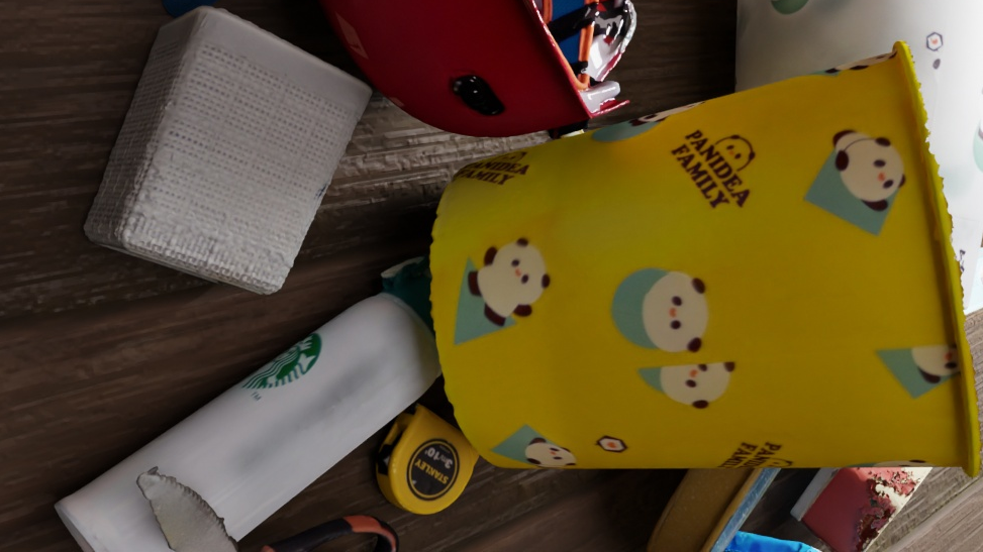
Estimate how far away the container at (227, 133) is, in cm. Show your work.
Edge pixels: (275, 35), (167, 267)
Real span ≈ 12.7 cm
Apparent span = √((275 - 167)² + (267 - 35)²) = 256 px
Focal length ≈ 930 px
Depth = focal length × real span / apparent span = 930 × 12.7 / 256 = 46.1 cm
